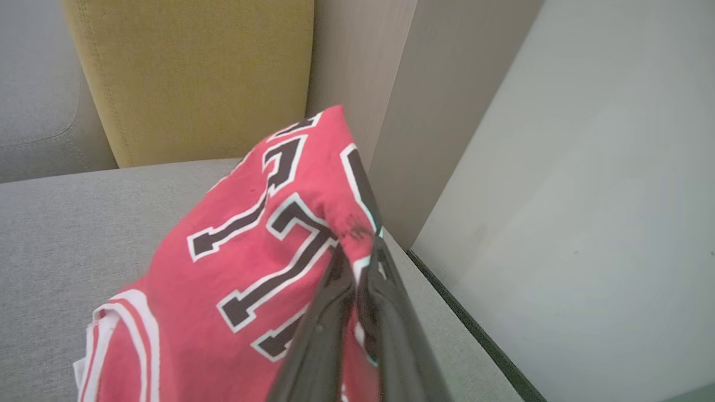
please estimate depth for the point at (93, 154)
[A] 16.4 inches [B] 33.8 inches
A
what depth is the point at (88, 58) at
[A] 6.3 inches [B] 12.2 inches
B
distance camera the point at (113, 142)
[A] 22.6 inches [B] 15.1 inches
B
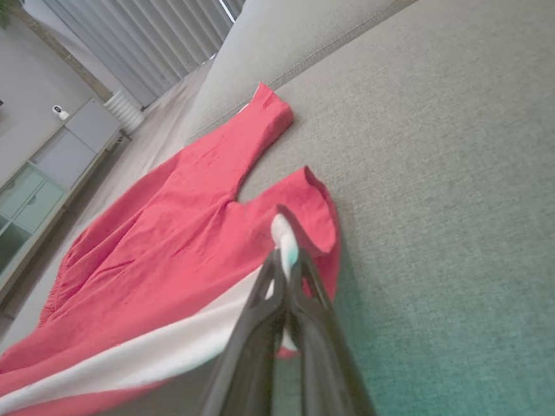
please estimate depth for the point at (489, 125)
[A] 2.6 inches [B] 4.1 inches [C] 6.4 inches [D] 10.2 inches
C
what depth is the point at (25, 132) at
[A] 103.1 inches [B] 72.7 inches [C] 146.3 inches
A
distance camera the point at (414, 189)
[A] 6.6 inches [B] 3.3 inches [C] 0.9 inches [D] 1.7 inches
A
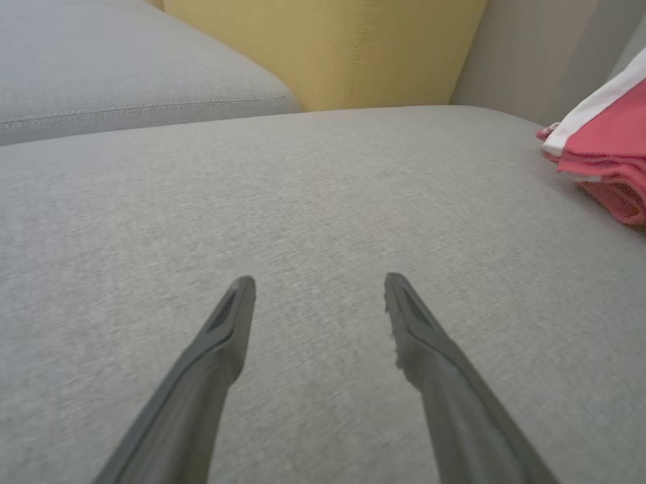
please estimate depth for the point at (188, 334)
[A] 9.6 inches [B] 2.8 inches [C] 1.5 inches [D] 5.2 inches
D
what depth is the point at (156, 419) at
[A] 1.3 inches [B] 4.1 inches [C] 2.3 inches
C
distance camera the point at (97, 384)
[A] 4.4 inches [B] 2.6 inches
A
